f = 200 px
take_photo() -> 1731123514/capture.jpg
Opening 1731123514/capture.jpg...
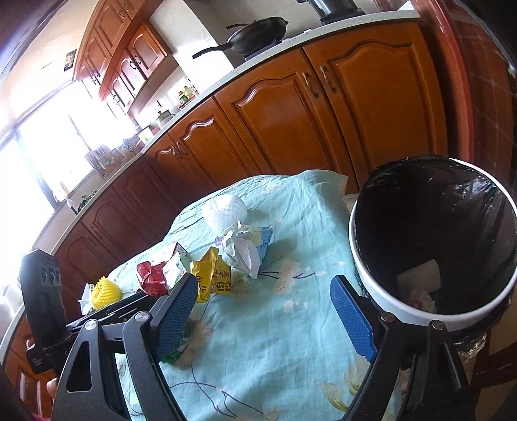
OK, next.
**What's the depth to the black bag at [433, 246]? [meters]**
0.219

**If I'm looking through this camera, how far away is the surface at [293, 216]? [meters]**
0.284

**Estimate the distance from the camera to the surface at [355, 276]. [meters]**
0.169

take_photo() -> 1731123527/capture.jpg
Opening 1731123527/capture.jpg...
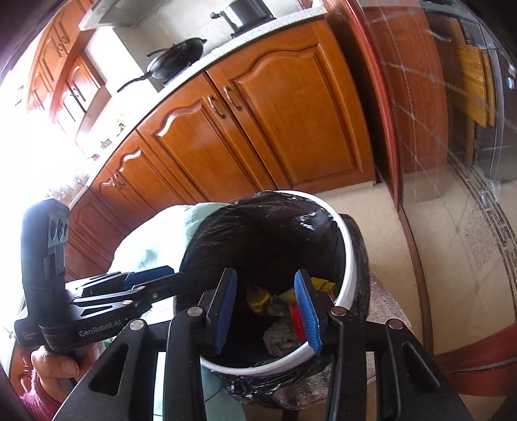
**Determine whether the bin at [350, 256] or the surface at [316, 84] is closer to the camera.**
bin at [350, 256]

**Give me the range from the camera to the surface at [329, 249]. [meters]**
0.223

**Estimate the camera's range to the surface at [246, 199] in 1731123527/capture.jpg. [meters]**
0.241

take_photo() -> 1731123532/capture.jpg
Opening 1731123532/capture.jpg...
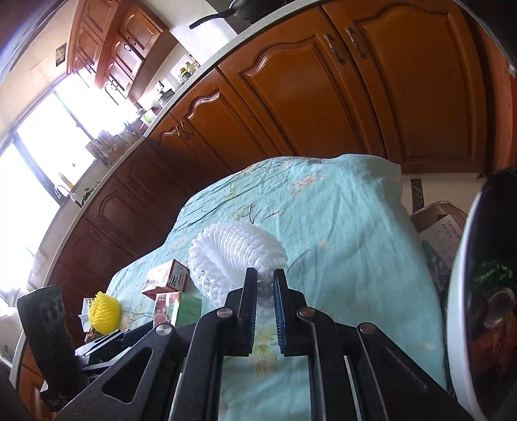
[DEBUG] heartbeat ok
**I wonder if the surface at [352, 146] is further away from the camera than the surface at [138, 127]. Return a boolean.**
false

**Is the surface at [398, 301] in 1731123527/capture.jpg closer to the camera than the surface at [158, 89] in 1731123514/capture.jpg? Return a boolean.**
true

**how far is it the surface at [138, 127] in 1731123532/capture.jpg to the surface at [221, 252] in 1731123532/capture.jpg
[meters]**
1.863

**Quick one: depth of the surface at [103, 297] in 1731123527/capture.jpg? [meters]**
0.106

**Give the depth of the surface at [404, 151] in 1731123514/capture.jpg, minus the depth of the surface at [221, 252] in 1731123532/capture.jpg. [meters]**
0.457

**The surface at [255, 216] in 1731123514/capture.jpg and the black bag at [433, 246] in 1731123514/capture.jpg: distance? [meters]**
0.304

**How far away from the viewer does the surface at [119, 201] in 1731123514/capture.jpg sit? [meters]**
1.157

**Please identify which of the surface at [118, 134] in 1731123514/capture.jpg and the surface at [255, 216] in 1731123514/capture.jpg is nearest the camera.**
surface at [255, 216] in 1731123514/capture.jpg

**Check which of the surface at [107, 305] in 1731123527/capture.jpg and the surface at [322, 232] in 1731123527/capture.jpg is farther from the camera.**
surface at [322, 232] in 1731123527/capture.jpg

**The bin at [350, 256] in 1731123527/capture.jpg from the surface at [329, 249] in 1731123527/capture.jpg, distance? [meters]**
0.089

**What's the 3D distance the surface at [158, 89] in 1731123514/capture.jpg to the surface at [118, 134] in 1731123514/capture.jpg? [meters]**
0.611

